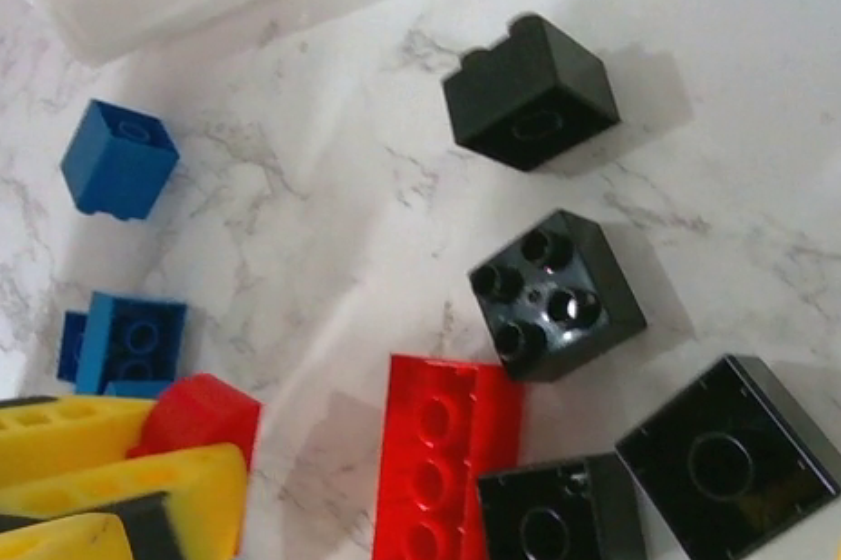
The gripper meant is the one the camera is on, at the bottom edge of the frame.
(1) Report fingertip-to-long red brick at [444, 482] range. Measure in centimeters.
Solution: 8.7
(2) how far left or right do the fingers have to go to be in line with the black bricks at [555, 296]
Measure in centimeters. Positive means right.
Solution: +1.6
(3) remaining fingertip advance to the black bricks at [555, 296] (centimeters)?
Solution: 7.8
